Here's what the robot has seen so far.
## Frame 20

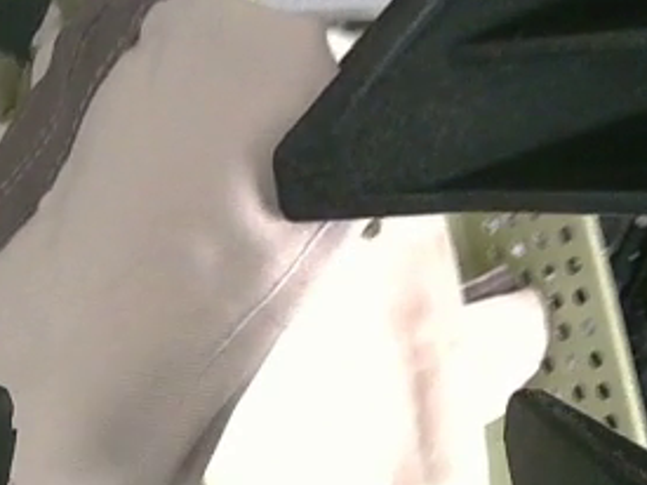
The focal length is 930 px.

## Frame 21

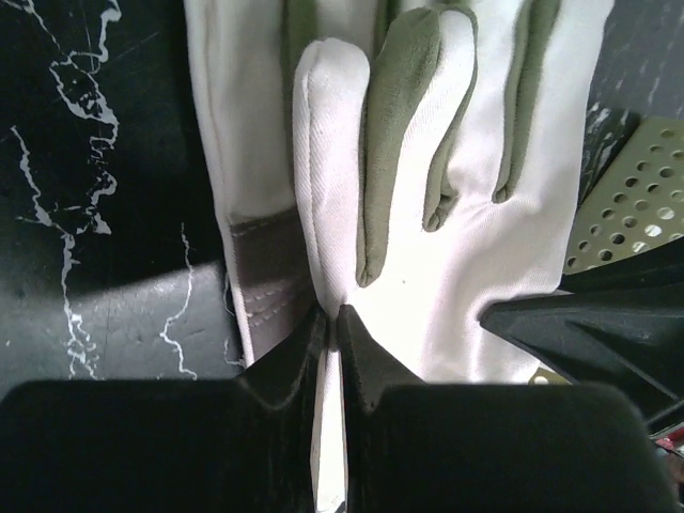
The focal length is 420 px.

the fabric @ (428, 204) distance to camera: 5.9 inches
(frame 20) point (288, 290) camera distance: 6.0 inches
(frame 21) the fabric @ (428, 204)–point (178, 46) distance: 3.7 inches
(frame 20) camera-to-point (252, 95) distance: 6.1 inches
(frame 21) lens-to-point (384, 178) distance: 4.9 inches
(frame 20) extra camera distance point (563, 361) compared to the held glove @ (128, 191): 10.8 inches
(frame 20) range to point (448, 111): 5.5 inches
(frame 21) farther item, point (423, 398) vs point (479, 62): Point (479, 62)
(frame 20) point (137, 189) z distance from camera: 6.6 inches
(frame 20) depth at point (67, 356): 6.7 inches
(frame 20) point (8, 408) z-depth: 5.7 inches
